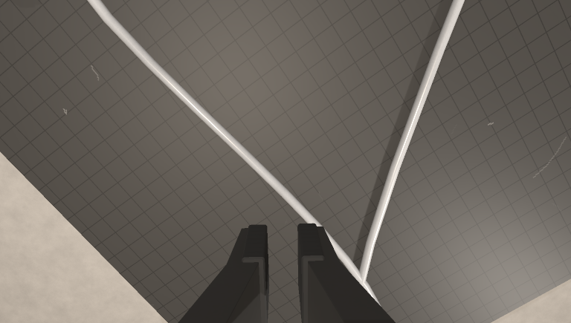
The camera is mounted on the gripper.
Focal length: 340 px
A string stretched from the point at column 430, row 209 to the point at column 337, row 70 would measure 116 mm.
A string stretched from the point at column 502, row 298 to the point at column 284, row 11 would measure 259 mm.
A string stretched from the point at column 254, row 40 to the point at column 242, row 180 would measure 88 mm.
